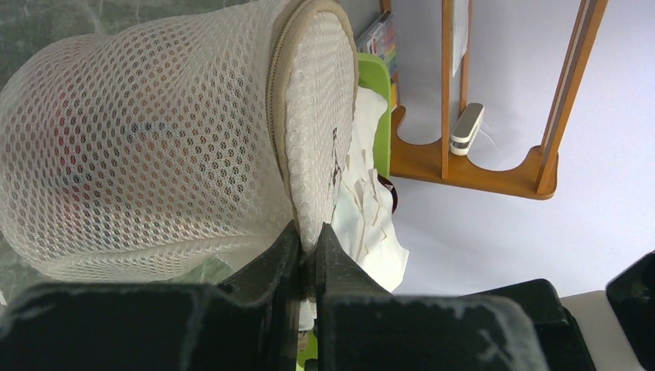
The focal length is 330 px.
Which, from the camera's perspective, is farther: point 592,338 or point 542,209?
point 542,209

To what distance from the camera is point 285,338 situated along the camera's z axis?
0.07m

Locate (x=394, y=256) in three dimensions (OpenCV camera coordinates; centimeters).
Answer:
(8.8, 8.9, 43.1)

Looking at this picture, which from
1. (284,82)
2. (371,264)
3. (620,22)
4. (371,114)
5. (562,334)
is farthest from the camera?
(620,22)

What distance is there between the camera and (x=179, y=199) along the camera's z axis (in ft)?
0.44

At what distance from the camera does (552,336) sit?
15.9 centimetres

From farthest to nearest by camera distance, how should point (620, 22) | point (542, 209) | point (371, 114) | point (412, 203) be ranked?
point (412, 203) → point (542, 209) → point (620, 22) → point (371, 114)

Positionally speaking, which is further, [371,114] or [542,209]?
[542,209]

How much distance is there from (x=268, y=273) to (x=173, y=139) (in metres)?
0.07

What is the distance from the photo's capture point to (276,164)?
0.13 m

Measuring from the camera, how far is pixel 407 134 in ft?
2.09

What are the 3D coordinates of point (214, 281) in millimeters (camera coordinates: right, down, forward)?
(-113, 95, 334)

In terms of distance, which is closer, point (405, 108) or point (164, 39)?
point (164, 39)

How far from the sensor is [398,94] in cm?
66.2

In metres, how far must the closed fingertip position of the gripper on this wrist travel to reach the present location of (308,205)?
0.03

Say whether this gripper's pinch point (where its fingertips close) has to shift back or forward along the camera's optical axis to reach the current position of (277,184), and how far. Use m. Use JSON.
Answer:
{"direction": "back", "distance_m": 0.020}

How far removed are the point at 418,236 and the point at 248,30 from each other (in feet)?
2.38

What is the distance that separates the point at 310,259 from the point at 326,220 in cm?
3.3

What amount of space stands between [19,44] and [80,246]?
125 mm

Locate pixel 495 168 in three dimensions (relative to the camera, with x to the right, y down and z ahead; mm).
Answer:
(264, -29, 518)

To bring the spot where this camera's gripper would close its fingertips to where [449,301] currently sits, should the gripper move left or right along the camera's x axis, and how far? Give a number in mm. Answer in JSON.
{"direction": "right", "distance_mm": 18}

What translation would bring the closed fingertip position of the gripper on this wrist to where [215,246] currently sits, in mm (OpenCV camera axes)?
(-43, 8, -3)

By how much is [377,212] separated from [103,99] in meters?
0.32

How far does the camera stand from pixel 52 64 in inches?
5.31

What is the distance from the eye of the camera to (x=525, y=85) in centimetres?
58.2

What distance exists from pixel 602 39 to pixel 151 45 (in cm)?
65.2

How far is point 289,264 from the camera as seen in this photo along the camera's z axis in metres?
0.09
